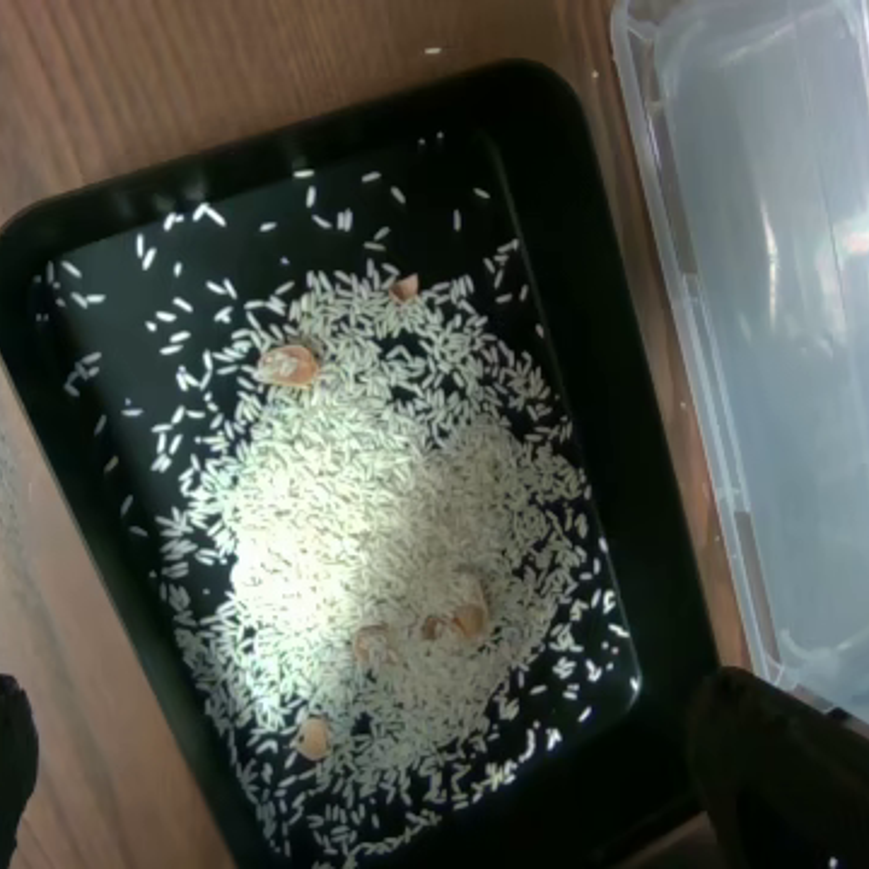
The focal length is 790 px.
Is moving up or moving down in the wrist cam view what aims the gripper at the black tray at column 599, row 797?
down

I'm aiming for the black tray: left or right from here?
right

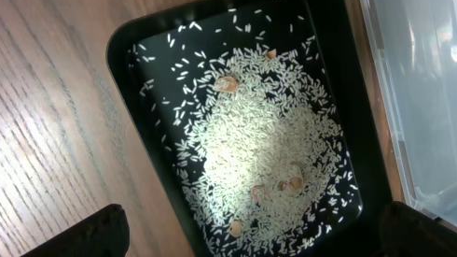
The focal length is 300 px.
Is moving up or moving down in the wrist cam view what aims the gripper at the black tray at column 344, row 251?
down

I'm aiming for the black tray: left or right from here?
right

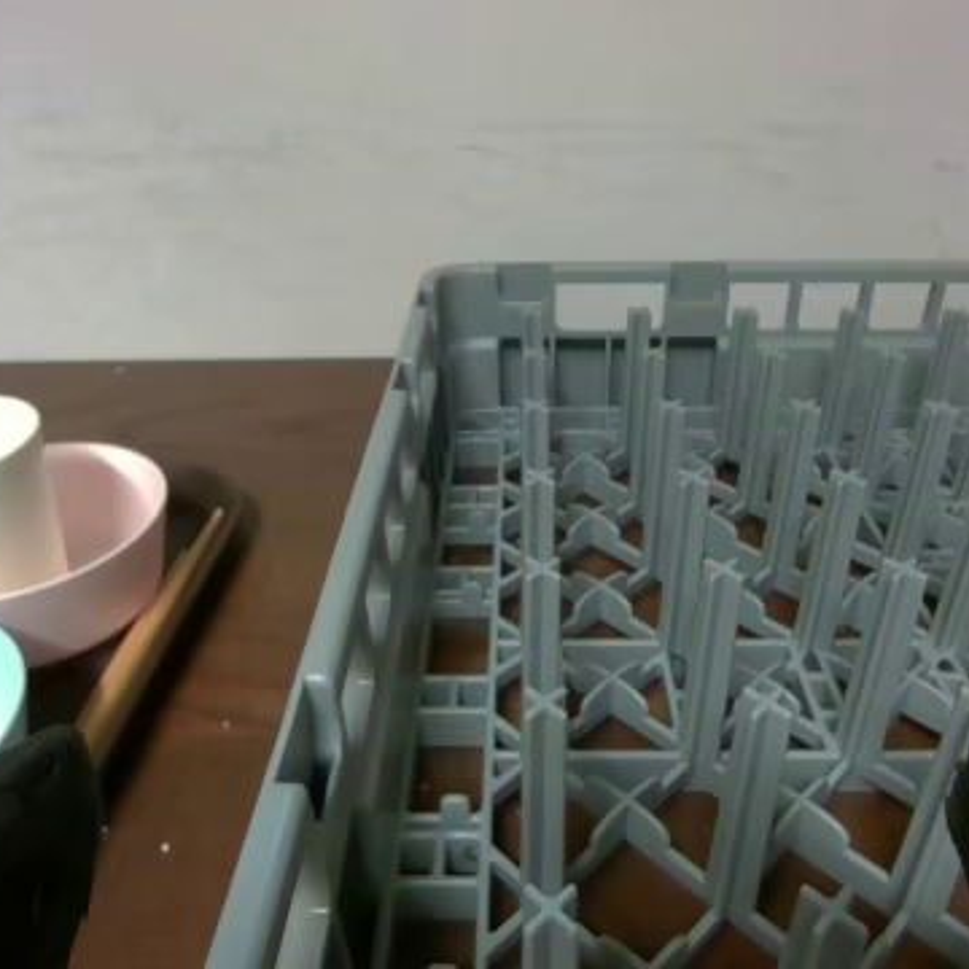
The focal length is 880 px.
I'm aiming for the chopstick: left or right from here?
left

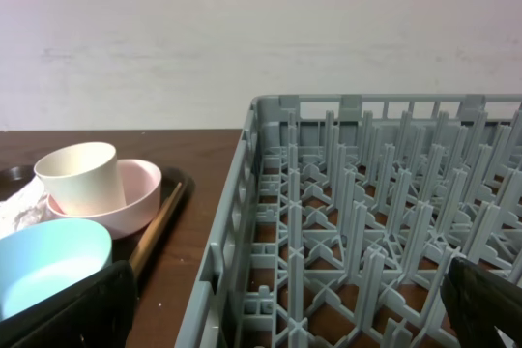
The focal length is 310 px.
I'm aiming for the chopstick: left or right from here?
left

